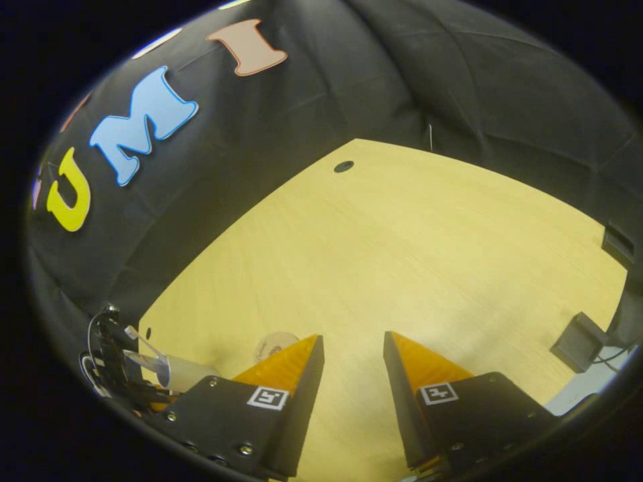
**Identify the one closer to the camera: the spot at pixel [522, 329] or the spot at pixel [299, 147].**
The spot at pixel [522, 329].

**Please determine whether the spot at pixel [260, 387] is closer to the camera than the spot at pixel [453, 286].**
Yes.

**Depth estimate for the spot at pixel [215, 254], please. A rough figure will do.**
~56 cm.

